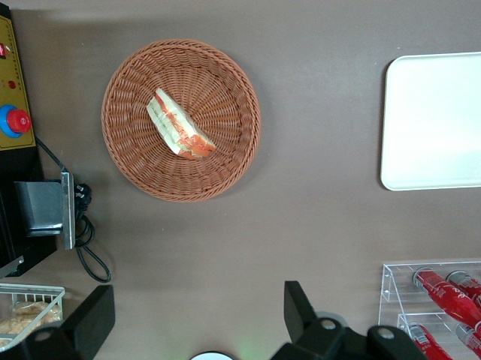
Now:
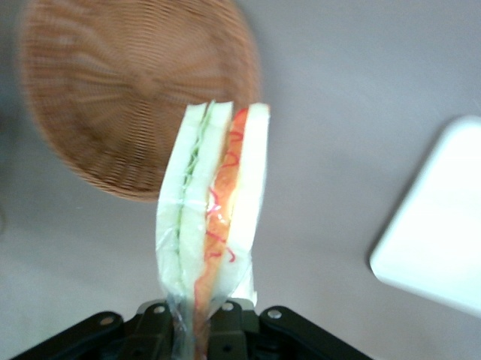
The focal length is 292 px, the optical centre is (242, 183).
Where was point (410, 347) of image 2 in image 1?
[443, 235]
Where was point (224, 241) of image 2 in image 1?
moved
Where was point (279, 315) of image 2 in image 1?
on the gripper
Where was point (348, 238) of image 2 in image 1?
[358, 168]
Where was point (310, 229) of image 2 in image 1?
[329, 172]
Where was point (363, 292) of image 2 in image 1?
[387, 205]
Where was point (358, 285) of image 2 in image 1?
[381, 201]
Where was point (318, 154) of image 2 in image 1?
[312, 119]
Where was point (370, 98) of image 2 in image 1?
[329, 68]
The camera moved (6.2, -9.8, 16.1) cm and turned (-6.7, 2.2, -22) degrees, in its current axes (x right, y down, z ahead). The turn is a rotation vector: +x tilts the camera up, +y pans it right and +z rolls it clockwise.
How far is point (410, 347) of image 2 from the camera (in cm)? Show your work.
In image 1: (443, 235)
Lens distortion: small
Corrected for the turn = (443, 235) rotated by (6.7, -2.2, 22) degrees = (396, 266)
Parallax in y = 266 − 347 = -81 px
Pixels from centre = 266 − 183 = 83 px
Depth = (focal length × move down − pixels from centre × move ahead) ÷ parallax = (292 × (-9.8) − 83 × 16.1) ÷ (-81) = (-2861.6 − 1336.3) ÷ (-81) = -4197.9 ÷ (-81) = 51.8 cm
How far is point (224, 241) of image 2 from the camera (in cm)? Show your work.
In image 1: it moved, so can't triangulate
Estimated depth ≈ 13.1 cm
